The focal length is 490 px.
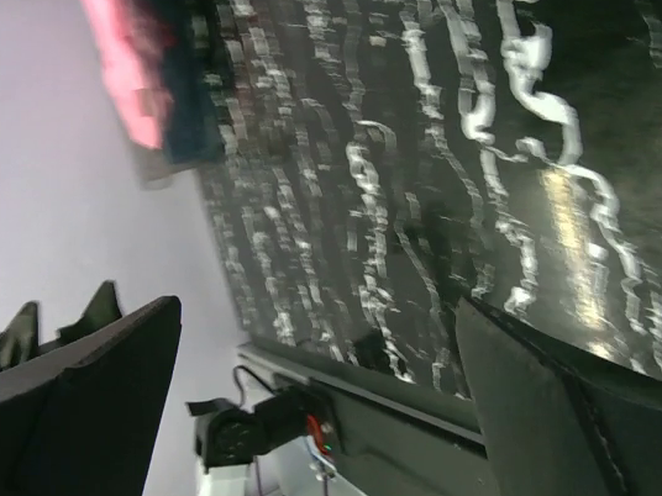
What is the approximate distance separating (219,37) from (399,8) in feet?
1.114

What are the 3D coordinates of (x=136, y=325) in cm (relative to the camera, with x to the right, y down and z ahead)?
(-4.7, 1.9, 11.6)

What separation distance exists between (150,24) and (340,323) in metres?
0.452

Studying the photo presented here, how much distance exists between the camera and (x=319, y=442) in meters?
0.627

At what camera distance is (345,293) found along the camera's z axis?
0.467 metres

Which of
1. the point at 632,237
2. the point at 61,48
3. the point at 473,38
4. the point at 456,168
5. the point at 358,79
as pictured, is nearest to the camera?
the point at 632,237

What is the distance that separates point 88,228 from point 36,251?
8.8 centimetres

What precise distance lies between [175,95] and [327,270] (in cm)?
35.3

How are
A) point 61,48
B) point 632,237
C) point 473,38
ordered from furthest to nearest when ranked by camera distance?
point 61,48 > point 473,38 > point 632,237

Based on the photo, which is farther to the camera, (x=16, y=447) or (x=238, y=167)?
(x=238, y=167)

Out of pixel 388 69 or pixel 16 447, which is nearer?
pixel 16 447

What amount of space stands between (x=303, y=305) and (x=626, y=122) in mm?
422

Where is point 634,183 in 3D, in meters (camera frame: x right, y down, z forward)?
(0.126, -0.027, 0.201)

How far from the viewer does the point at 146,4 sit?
0.600m

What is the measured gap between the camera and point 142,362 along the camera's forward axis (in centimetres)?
11.7

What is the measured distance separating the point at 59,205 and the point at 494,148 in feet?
2.554

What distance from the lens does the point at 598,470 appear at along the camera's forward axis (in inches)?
2.93

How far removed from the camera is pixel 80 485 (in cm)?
8.7

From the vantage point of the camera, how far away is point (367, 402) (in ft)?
1.618

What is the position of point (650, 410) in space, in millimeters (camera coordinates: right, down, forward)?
(42, 21, 64)

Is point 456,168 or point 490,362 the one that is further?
point 456,168

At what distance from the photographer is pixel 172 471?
87.5 cm

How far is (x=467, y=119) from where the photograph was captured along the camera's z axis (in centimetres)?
27.0
